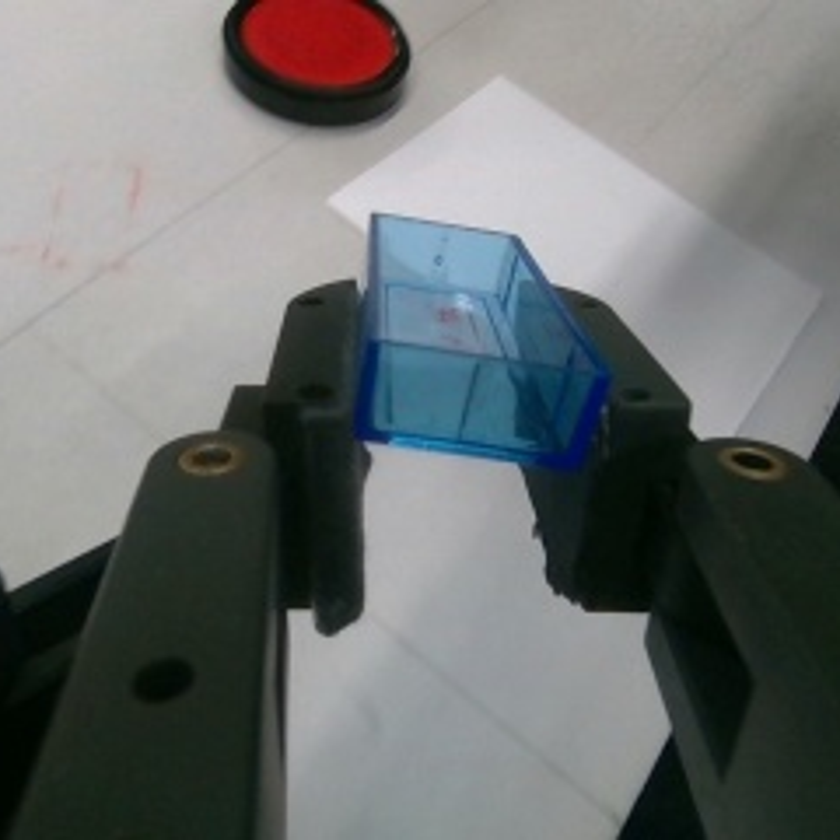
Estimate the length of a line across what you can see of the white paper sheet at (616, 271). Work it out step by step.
Actual size ~ 14.8 cm
Endpoints: (413, 140), (772, 371)
Apparent size = sqrt((772 - 413)**2 + (371 - 140)**2) = 427 px
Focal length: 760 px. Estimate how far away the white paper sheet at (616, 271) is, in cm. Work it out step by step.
Depth = focal length * actual size / apparent size = 760 * 14.8 / 427 = 26.3 cm
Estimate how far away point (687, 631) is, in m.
0.08
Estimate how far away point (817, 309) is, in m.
0.27
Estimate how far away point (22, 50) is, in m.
0.27
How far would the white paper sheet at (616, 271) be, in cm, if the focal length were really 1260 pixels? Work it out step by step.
Depth = focal length * actual size / apparent size = 1260 * 14.8 / 427 = 43.7 cm
